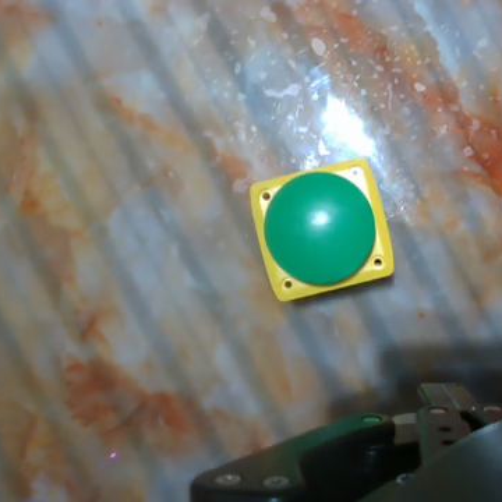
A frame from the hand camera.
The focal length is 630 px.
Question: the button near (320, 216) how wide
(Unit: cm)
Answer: About 5.9 centimetres.

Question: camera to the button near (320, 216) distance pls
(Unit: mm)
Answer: Depth: 334 millimetres.

